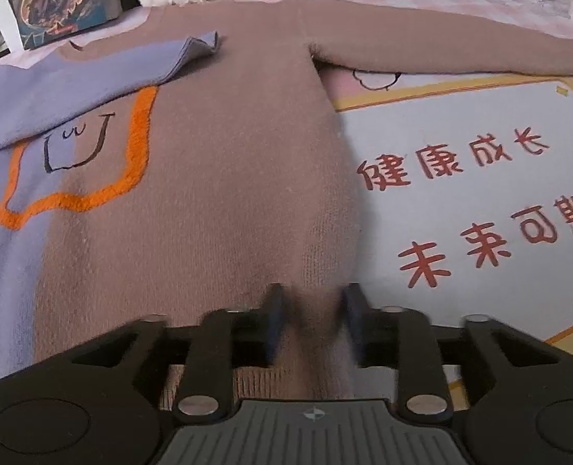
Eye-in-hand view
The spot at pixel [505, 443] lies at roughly 4 centimetres from the camera.
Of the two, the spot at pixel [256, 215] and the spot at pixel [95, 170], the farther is the spot at pixel [95, 170].
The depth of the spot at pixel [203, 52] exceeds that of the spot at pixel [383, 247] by 10 centimetres.
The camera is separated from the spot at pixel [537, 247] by 17 centimetres.
